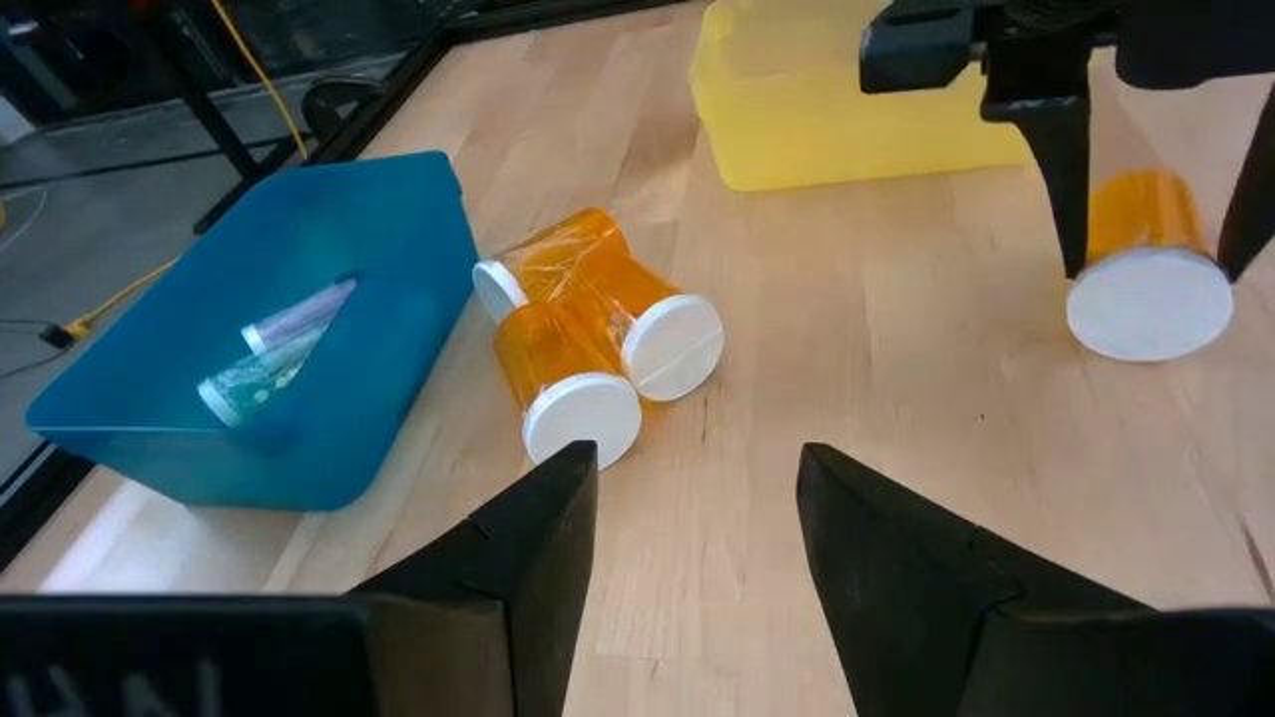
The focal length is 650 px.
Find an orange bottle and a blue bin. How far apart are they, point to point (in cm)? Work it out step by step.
Orange bottle: at (578, 399), depth: about 23.4 cm
Blue bin: at (365, 218), depth: about 37.7 cm
Offset in the image plane: about 17.1 cm
Depth offset = 37.7 - 23.4 = 14.3 cm
Straight-line distance = sqrt(offset in the image plane^2 + depth offset^2) = sqrt(17.1^2 + 14.3^2) = 22.3 cm
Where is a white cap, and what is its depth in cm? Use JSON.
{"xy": [1148, 299], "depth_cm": 22.2}
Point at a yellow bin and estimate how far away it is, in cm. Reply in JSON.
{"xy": [803, 132], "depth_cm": 33.0}
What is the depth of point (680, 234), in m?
0.36
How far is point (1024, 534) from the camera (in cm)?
20.2
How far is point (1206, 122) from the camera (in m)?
0.32
